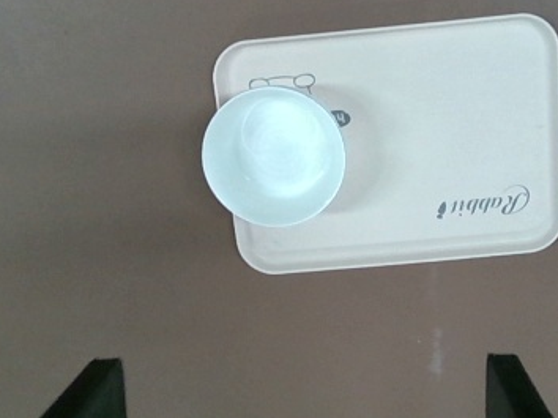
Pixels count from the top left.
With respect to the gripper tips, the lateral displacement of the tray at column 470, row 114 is 12.1 centimeters right.
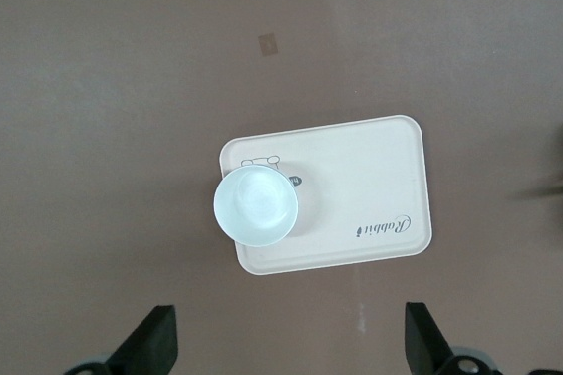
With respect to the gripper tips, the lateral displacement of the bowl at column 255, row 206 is 8.4 centimeters left.
